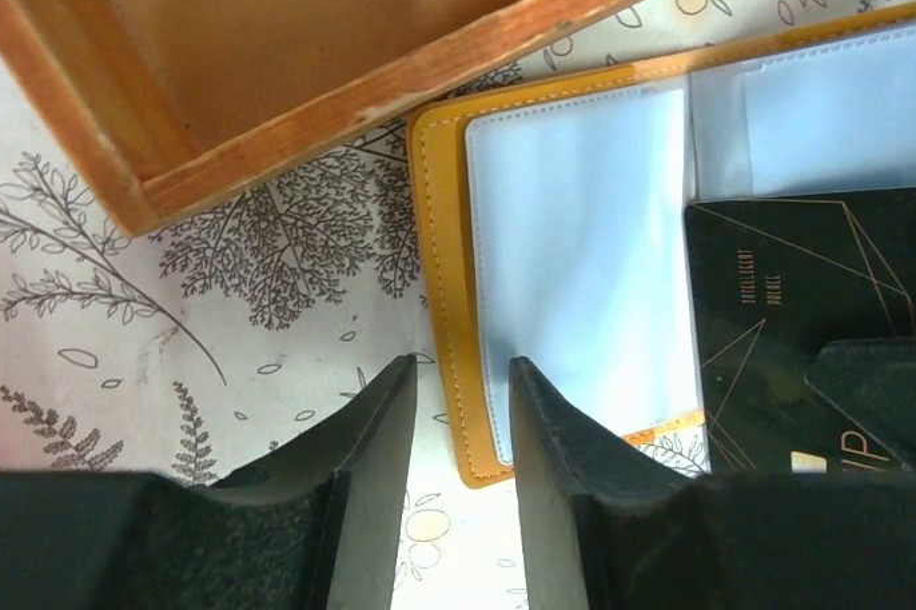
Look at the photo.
Align with the orange-brown wooden compartment tray located at (x=345, y=119): left or right? Tell me briefly.

Should be left.

Range to the orange-brown wooden compartment tray located at (x=345, y=119)? Roughly is fine. Tell me briefly.

It's about 9 centimeters away.

